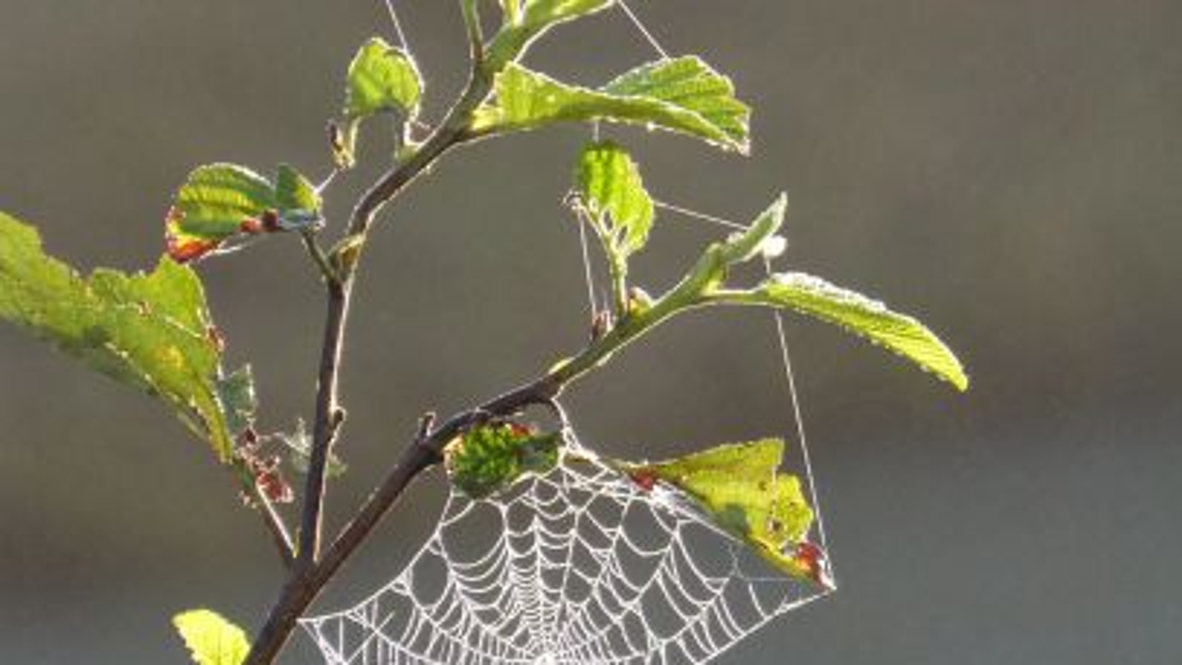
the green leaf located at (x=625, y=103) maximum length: 4 cm
